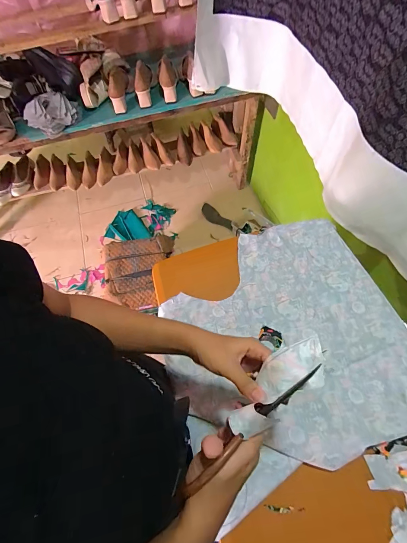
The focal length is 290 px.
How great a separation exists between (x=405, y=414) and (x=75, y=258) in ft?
5.044

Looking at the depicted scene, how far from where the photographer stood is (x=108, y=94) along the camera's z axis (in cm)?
109.8

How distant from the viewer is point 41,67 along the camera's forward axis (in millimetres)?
1080

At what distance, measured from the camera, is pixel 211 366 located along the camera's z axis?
341 mm

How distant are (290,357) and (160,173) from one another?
1.660 m

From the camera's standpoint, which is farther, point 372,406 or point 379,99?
point 379,99

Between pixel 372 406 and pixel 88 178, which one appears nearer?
pixel 372 406

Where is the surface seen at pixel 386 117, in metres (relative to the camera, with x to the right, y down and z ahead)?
(0.388, -0.329, 0.632)

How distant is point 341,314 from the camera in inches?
24.86

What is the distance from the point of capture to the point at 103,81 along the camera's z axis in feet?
3.656

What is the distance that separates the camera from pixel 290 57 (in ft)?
3.472

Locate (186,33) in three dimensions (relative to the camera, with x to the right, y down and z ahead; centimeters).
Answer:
(-8.6, -113.5, 136.2)

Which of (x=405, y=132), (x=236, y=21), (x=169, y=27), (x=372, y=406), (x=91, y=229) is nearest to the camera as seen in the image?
(x=372, y=406)

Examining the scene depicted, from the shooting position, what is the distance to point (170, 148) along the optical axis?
1.583 metres

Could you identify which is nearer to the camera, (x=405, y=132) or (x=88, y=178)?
(x=405, y=132)

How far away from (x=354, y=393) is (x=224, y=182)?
157.0 centimetres

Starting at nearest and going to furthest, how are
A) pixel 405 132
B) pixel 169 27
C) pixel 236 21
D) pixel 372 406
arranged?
pixel 372 406
pixel 405 132
pixel 236 21
pixel 169 27

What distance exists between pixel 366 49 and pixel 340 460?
0.867 meters

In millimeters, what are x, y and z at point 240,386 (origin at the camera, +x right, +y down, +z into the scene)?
(40, 127, 320)

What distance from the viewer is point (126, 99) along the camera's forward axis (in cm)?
114.0

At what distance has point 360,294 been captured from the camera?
0.658 m

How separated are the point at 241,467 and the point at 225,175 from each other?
69.25 inches

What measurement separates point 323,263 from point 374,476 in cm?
41.0
